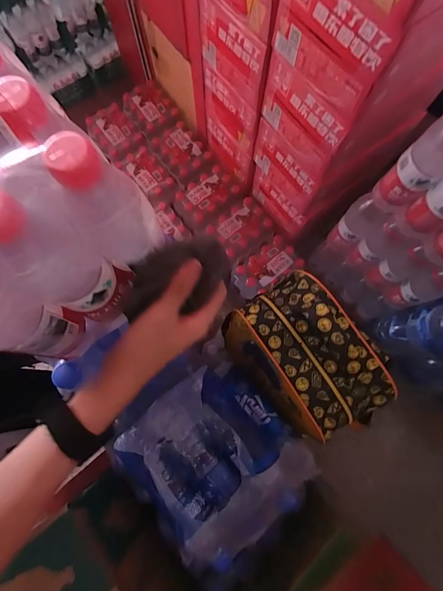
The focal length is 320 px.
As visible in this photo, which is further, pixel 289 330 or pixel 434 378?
pixel 434 378

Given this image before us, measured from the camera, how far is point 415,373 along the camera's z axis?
1.119m

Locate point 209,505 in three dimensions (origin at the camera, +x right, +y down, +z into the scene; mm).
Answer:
(-18, 303, 457)

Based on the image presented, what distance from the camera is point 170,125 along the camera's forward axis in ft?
4.087

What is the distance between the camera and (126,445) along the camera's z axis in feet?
1.529

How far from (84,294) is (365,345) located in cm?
41.6

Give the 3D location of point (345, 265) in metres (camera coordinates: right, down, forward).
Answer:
(0.421, -0.102, 1.075)

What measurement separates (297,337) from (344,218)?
1.804 feet

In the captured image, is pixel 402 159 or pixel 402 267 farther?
pixel 402 267

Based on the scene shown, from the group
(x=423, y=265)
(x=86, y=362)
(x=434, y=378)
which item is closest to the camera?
(x=86, y=362)

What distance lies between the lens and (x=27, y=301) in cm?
23.8

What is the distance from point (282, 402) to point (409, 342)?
67.3cm

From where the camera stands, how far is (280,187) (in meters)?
1.018

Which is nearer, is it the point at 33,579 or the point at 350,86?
the point at 33,579

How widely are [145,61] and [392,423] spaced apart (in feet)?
5.794

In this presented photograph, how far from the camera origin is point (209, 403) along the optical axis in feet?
1.541

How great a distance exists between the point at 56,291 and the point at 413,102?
3.118 ft

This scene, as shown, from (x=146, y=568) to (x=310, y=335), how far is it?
0.458m

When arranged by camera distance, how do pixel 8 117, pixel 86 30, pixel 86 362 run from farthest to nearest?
1. pixel 86 30
2. pixel 86 362
3. pixel 8 117

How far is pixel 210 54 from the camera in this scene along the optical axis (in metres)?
0.884

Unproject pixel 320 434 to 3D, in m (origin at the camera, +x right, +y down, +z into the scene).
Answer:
(0.157, 0.219, 0.499)

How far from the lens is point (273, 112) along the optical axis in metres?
0.830

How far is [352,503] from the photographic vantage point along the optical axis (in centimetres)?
100.7
